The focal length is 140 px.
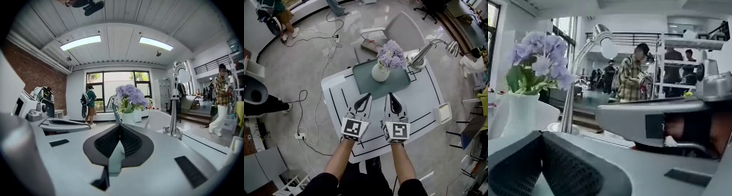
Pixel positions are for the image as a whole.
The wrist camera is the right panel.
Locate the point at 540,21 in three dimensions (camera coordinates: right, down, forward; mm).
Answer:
(-2001, -2374, 3560)

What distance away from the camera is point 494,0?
1831mm

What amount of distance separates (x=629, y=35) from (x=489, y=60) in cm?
659.4

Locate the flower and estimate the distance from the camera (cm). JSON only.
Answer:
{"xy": [540, 57], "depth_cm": 17.8}

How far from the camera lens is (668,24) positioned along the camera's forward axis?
697.3cm

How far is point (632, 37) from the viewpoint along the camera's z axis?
281.13 inches

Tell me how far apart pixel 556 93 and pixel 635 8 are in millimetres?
2966

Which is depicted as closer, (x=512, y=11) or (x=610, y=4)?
(x=512, y=11)

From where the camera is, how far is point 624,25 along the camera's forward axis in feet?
22.403

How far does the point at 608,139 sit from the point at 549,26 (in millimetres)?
4836

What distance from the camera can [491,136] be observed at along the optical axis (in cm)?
68.1

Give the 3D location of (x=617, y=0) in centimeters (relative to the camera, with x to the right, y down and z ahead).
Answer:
(36.7, -226.6, 305.5)

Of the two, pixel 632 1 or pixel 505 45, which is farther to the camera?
pixel 632 1

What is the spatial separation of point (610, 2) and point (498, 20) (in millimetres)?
2817

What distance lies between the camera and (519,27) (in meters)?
2.710

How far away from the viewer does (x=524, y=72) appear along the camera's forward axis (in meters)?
0.198

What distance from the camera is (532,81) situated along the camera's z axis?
8.21 inches
